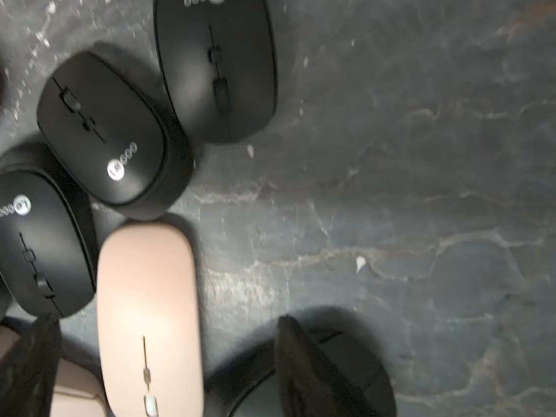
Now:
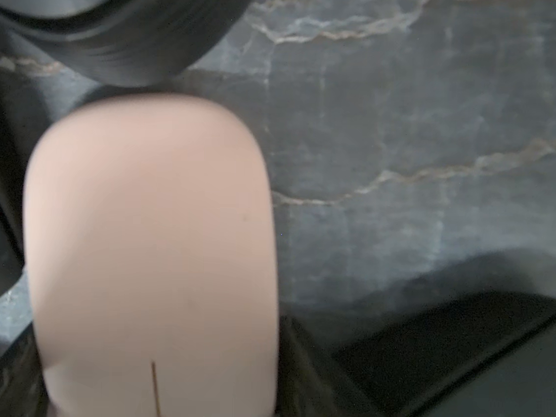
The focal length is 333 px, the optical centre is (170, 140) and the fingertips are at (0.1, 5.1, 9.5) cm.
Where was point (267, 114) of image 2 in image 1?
[201, 232]
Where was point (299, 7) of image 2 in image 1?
[209, 189]
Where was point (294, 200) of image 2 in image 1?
[216, 273]
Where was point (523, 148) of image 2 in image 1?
[318, 253]
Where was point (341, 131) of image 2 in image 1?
[233, 241]
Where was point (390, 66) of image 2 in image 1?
[250, 214]
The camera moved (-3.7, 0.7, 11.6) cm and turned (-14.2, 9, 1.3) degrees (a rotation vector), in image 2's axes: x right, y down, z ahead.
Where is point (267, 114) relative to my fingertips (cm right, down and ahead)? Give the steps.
In image 1: (201, 232)
Lens distortion: small
With the camera's turn undone = (201, 232) rotated by (14.2, -9, -1.3) degrees = (149, 147)
Shift in x = 149 - 267 = -118 px
Pixels from centre = 149 - 170 = -21 px
Depth = (focal length * move right - pixels from centre * move ahead) / shift = (333 * (-3.7) - (-21) * 11.6) / (-118) = (-1232.1 - (-243.6)) / (-118) = -988.5 / (-118) = 8.4 cm
Right of the camera = (x - centre x) * depth / focal length = (267 - 170) * 8.4 / 333 = 2.4 cm
Down from the camera = (y - centre y) * depth / focal length = (114 - 140) * 8.4 / 333 = -0.7 cm
From the fingertips = (right, down, depth) - fingertips = (2.4, -0.7, 8.4) - (0.1, 5.1, 9.5) = (2.3, -5.8, -1.1) cm
Between the fingers? no
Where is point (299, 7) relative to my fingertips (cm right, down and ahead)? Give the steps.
In image 1: (209, 189)
Lens distortion: small
With the camera's turn undone = (209, 189) rotated by (14.2, -9, -1.3) degrees = (156, 106)
Shift in x = 156 - 299 = -143 px
Pixels from centre = 156 - 170 = -14 px
Depth = (focal length * move right - pixels from centre * move ahead) / shift = (333 * (-3.7) - (-14) * 11.6) / (-143) = (-1232.1 - (-162.4)) / (-143) = -1069.7 / (-143) = 7.5 cm
Right of the camera ≈ 2.9 cm
Down from the camera ≈ -2.8 cm
From the fingertips = (right, down, depth) - fingertips = (2.9, -2.8, 7.5) - (0.1, 5.1, 9.5) = (2.8, -7.9, -2.0) cm
Between the fingers? no
